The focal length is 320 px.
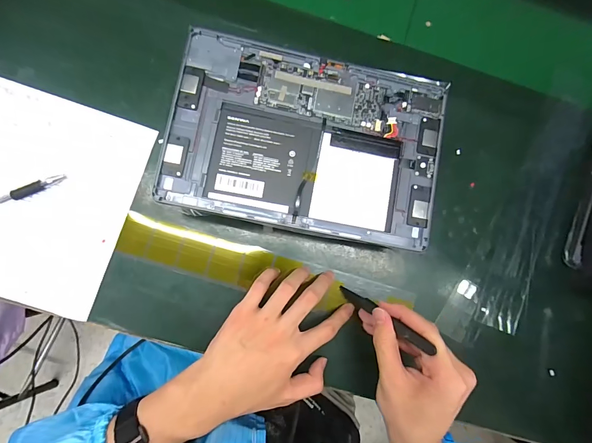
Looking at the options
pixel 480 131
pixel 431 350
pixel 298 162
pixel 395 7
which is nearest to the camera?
pixel 431 350

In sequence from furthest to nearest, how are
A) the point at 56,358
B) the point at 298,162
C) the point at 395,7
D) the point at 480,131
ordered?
1. the point at 56,358
2. the point at 395,7
3. the point at 480,131
4. the point at 298,162

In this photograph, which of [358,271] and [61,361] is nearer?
[358,271]

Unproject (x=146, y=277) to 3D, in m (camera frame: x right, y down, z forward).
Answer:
(-0.154, 0.058, 0.322)

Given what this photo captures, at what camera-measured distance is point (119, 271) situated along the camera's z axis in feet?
1.050

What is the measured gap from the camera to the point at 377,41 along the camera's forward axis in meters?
0.379

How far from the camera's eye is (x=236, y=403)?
274 mm

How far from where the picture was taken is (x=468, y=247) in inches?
14.36

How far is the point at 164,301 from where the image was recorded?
324mm

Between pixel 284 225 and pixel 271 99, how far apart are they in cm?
12.1

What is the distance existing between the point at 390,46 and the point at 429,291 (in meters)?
0.292

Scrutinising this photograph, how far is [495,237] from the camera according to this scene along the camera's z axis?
36.4 cm

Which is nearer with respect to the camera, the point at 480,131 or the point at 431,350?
the point at 431,350

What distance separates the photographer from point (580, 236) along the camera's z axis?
0.360 m

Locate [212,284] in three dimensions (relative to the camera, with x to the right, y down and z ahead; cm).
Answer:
(-8.8, 6.7, 33.1)

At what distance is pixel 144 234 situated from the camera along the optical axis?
32.1 cm

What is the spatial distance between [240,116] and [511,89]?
0.332m

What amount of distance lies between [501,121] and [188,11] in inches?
15.22

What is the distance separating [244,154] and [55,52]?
0.248 meters

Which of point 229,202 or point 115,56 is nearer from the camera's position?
point 229,202

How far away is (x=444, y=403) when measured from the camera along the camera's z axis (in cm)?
24.5

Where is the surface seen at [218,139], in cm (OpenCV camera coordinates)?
(-7.1, -7.5, 29.0)

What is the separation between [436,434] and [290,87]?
0.330m
